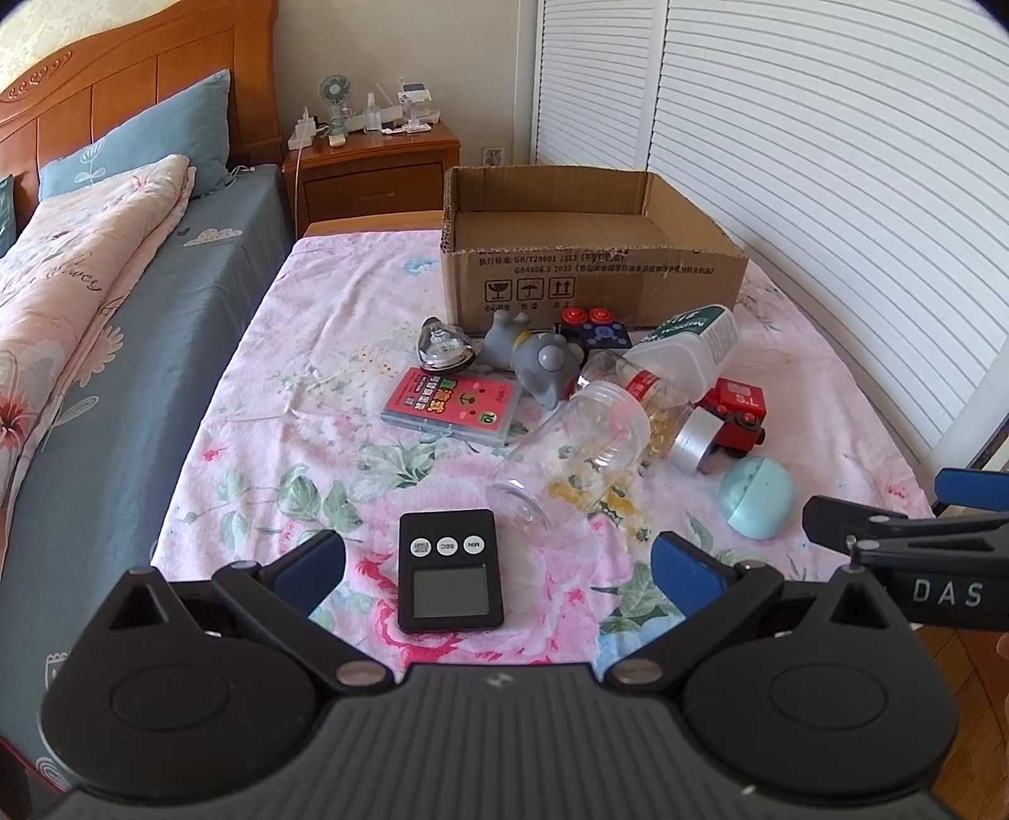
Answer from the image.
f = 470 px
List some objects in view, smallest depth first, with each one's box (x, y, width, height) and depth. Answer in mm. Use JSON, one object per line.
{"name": "black digital timer", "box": [398, 510, 106, 123], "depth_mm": 229}
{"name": "clear plastic jar", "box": [486, 382, 165, 155], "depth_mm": 239}
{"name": "clear plastic jar", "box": [578, 350, 145, 122], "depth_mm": 258}
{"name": "white plastic bottle", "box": [626, 305, 112, 97], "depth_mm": 272}
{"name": "red toy truck", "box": [697, 378, 69, 80], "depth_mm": 285}
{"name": "gray elephant toy", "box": [477, 310, 104, 99], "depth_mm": 296}
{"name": "cardboard box", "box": [441, 166, 306, 168], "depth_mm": 473}
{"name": "wooden nightstand", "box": [283, 122, 177, 115], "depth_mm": 1080}
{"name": "white plastic bottle", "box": [364, 91, 18, 41], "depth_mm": 1150}

